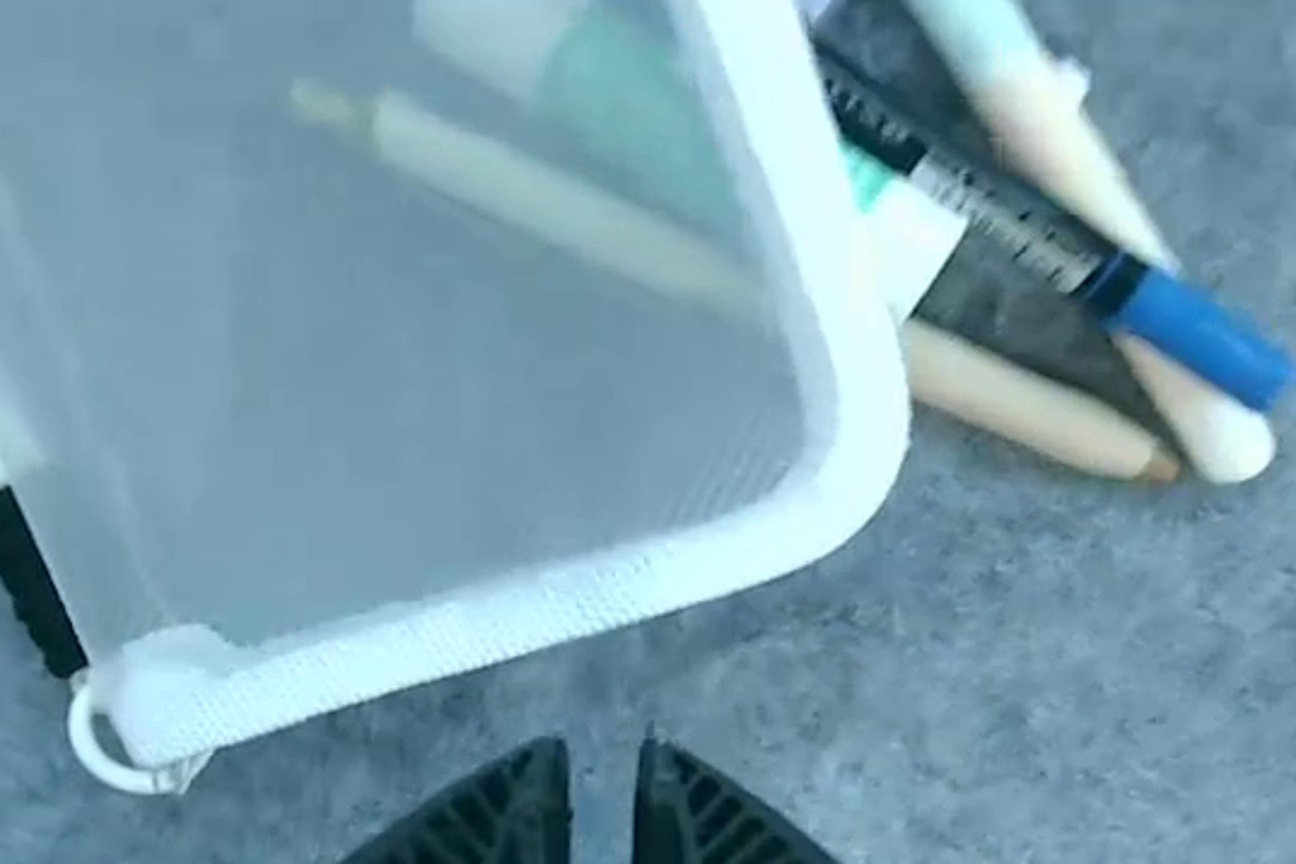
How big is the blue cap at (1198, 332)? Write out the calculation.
True span: about 2.5 cm
Endpoints: (1133, 294), (1287, 385)
Apparent span = sqrt((1287 - 1133)^2 + (385 - 294)^2) = 179 px
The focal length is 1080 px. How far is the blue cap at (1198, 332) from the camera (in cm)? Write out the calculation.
Distance from the camera = focal length * true span / apparent span = 1080 * 2.5 / 179 = 15.1 cm
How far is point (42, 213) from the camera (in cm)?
17.0
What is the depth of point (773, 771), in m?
0.18
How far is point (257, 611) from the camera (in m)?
0.18
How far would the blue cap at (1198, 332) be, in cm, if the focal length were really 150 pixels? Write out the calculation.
Distance from the camera = focal length * true span / apparent span = 150 * 2.5 / 179 = 2.1 cm
